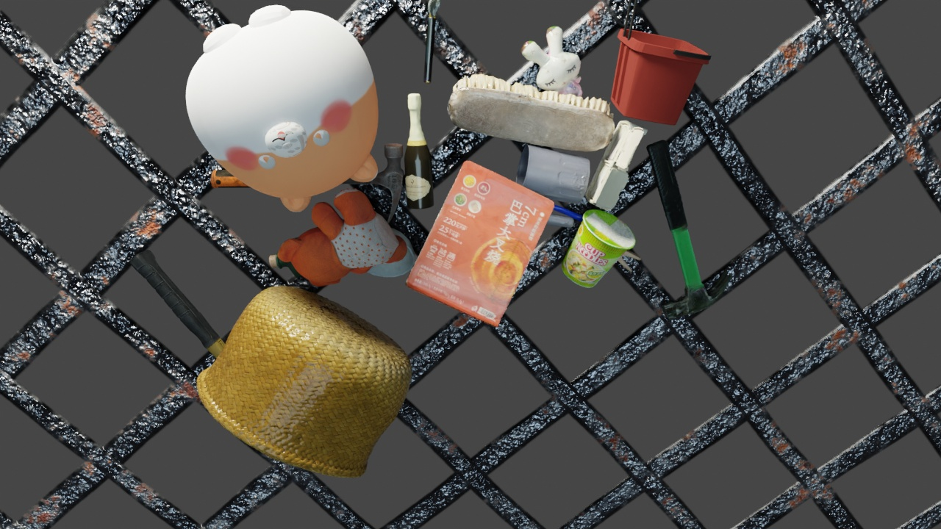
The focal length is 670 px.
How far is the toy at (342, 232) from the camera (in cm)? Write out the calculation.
Opposite edges: (269, 257), (416, 257)
Actual span across the view ≈ 22.9 cm
Apparent span = 416 - 269 = 147 px
Distance from the camera = focal length × actual span / apparent span = 670 × 22.9 / 147 = 104.4 cm
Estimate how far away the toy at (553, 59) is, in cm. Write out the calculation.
Opposite edges: (548, 27), (580, 96)
Actual span across the view ≈ 12.0 cm
Apparent span = √((580 - 548)² + (96 - 27)²) = 76 px
Distance from the camera = focal length × actual span / apparent span = 670 × 12.0 / 76 = 105.8 cm
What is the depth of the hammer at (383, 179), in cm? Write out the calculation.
Opposite edges: (213, 171), (397, 206)
Actual span across the view ≈ 31.1 cm
Apparent span = √((397 - 213)² + (206 - 171)²) = 187 px
Distance from the camera = focal length × actual span / apparent span = 670 × 31.1 / 187 = 111.4 cm
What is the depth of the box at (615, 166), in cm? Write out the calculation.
Opposite edges: (635, 124), (596, 207)
Actual span across the view ≈ 14.3 cm
Apparent span = √((635 - 596)² + (207 - 124)²) = 92 px
Distance from the camera = focal length × actual span / apparent span = 670 × 14.3 / 92 = 104.1 cm
